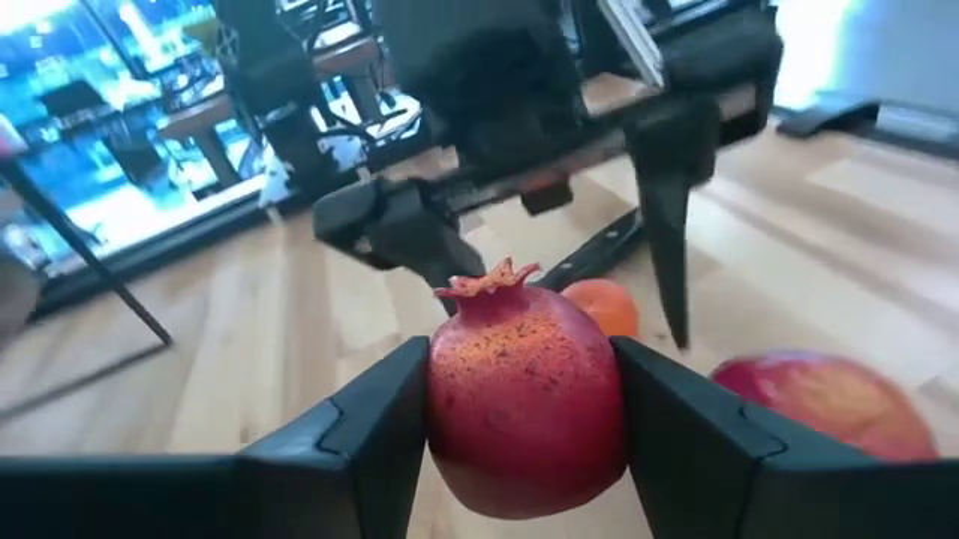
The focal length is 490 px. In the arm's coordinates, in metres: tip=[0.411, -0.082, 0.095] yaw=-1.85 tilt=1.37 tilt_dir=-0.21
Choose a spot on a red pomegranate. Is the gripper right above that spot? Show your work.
Red pomegranate: pixel (523, 397)
Where the gripper would land: (527, 359)
Error right in the picture ≈ 0.001 m
Error up in the picture ≈ -0.021 m
Picture right, in the arm's axes = (cos(yaw), sin(yaw)) = (cos(-1.85), sin(-1.85)) = (-0.276, -0.961)
Picture up, in the arm's axes = (-sin(yaw), cos(yaw)) = (0.961, -0.276)
Move = error right · picture right + error up · picture up = 0.001 · (-0.276, -0.961) + (-0.021) · (0.961, -0.276) = (-0.020, 0.005) m
Target = tip + move = (0.411, -0.082) + (-0.020, 0.005) = (0.391, -0.077) m
Distance to move = √((-0.020)² + 0.005²) = 0.021 m
Lined up (within 0.02 m)? 0.021 ≥ 0.02, so no
